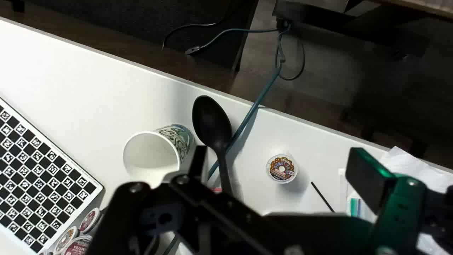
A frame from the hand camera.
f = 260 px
From this photo, how wide is the coffee pod (meters)? approx. 0.045 m
Could you estimate how far the black-and-white patterned board is from the camera (meters)? approx. 0.549 m
Could you work out the distance between the coffee pod at (282, 169) and the black spoon at (212, 124) (meters)? approx. 0.134 m
